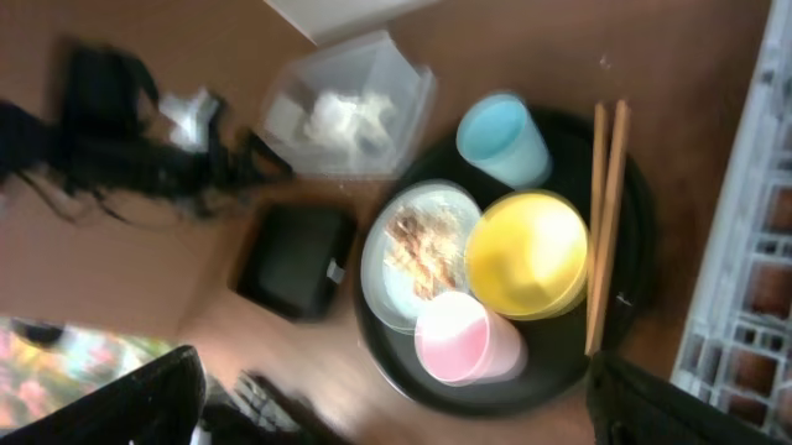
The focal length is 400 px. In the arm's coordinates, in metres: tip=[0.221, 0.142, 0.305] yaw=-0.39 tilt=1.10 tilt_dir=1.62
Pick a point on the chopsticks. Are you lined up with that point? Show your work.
Chopsticks: pixel (604, 223)
Where the gripper would land, going straight down: (657, 423)
Error right in the image: about 0.006 m (measured parallel to the ground, though from here the point appears left of the landing spot)
Error up in the image: about 0.162 m
Image right, in the arm's axes = (cos(yaw), sin(yaw)) = (cos(-0.39), sin(-0.39)) = (0.925, -0.380)
Image up, in the arm's axes = (-sin(yaw), cos(yaw)) = (0.380, 0.925)
Move = error right * image right + error up * image up = 0.006 * (0.925, -0.380) + 0.162 * (0.380, 0.925) = (0.067, 0.148) m
Target = tip + move = (0.221, 0.142) + (0.067, 0.148) = (0.288, 0.290) m
Distance to move = sqrt(0.067^2 + 0.148^2) = 0.162 m
Lined up (within 0.02 m)? 0.162 >= 0.02, so no
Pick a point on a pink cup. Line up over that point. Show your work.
Pink cup: pixel (464, 340)
Where the gripper would land, going straight down: (657, 423)
Error right in the image: about -0.116 m
Error up in the image: about 0.065 m
Image right, in the arm's axes = (cos(yaw), sin(yaw)) = (cos(-0.39), sin(-0.39)) = (0.925, -0.380)
Image up, in the arm's axes = (-sin(yaw), cos(yaw)) = (0.380, 0.925)
Move = error right * image right + error up * image up = -0.116 * (0.925, -0.380) + 0.065 * (0.380, 0.925) = (-0.083, 0.104) m
Target = tip + move = (0.221, 0.142) + (-0.083, 0.104) = (0.138, 0.246) m
Distance to move = sqrt((-0.083)^2 + 0.104^2) = 0.133 m
Lined up before the move (within 0.02 m)? 0.133 >= 0.02, so no
